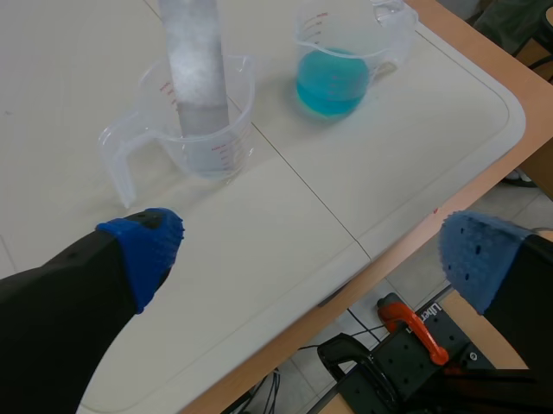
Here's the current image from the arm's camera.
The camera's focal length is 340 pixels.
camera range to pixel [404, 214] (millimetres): 326
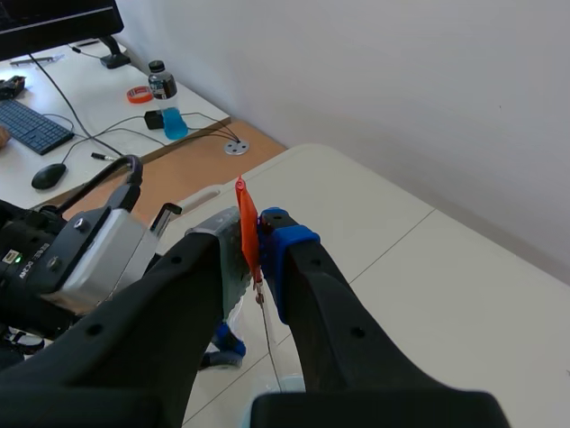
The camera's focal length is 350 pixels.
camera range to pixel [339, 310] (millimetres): 71
